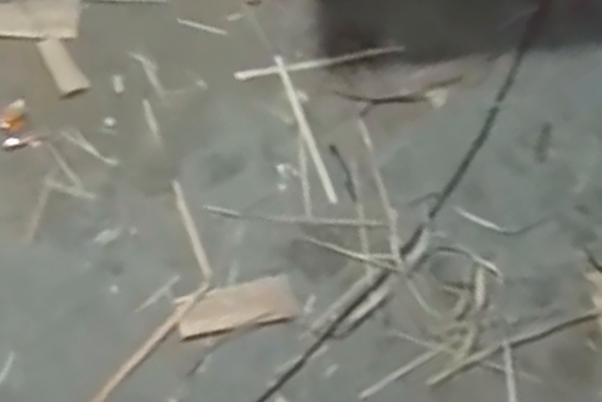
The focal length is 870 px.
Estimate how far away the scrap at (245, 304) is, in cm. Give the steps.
Edge pixels: (177, 320), (296, 296)
Real span ≈ 22.4 cm
Span in the image = √((296 − 177)² + (320 − 296)²) = 121 px
Depth = focal length × real span / span in the image = 870 × 22.4 / 121 = 161.1 cm
